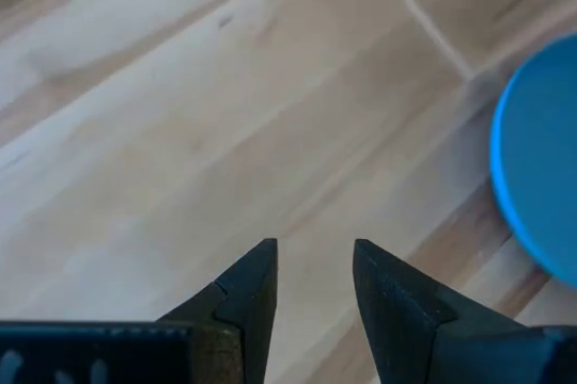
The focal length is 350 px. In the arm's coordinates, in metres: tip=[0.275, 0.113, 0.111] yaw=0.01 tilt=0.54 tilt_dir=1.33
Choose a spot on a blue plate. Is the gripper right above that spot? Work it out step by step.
Blue plate: at (571, 160)
Going straight down, the gripper lands at: (277, 256)
Error right in the picture ≈ 0.232 m
Error up in the picture ≈ 0.072 m
Picture right, in the arm's axes = (cos(yaw), sin(yaw)) = (cos(0.01), sin(0.01)) = (1.000, 0.010)
Picture up, in the arm's axes = (-sin(yaw), cos(yaw)) = (-0.010, 1.000)
Move = error right · picture right + error up · picture up = 0.232 · (1.000, 0.010) + 0.072 · (-0.010, 1.000) = (0.231, 0.074) m
New position = tip + move = (0.275, 0.113) + (0.231, 0.074) = (0.506, 0.187) m
Distance to move = √(0.231² + 0.074²) = 0.243 m
Lined up (within 0.02 m)? 0.243 ≥ 0.02, so no
